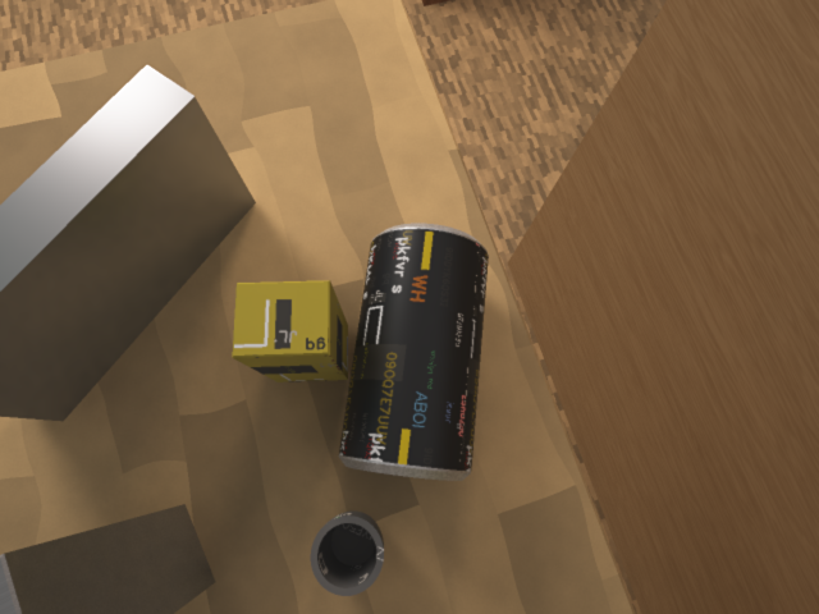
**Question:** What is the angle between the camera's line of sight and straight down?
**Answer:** around 16°

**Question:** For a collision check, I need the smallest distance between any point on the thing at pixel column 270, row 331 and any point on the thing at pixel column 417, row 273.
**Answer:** around 0.2 inches

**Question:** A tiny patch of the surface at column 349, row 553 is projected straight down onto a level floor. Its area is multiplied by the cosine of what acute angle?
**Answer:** around 0°

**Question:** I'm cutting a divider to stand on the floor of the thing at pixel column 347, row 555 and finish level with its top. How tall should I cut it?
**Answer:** around 1.4 inches

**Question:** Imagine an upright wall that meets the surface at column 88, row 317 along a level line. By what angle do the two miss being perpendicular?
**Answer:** around 90°

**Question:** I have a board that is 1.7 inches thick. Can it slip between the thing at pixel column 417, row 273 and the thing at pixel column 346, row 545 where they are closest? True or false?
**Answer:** false

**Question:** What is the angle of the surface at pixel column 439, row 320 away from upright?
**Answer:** around 76°

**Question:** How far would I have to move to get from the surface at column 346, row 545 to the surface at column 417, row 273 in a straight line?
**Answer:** around 5.9 inches

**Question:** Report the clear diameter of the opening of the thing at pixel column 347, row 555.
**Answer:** around 1.1 inches

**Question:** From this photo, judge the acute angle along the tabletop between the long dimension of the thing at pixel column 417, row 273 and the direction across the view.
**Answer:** around 83°

